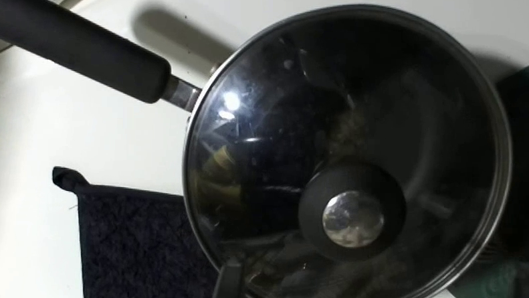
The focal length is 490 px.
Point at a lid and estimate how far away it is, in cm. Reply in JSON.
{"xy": [347, 171], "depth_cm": 22.8}
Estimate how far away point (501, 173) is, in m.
0.282
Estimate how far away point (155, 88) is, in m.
0.269
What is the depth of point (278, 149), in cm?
27.9
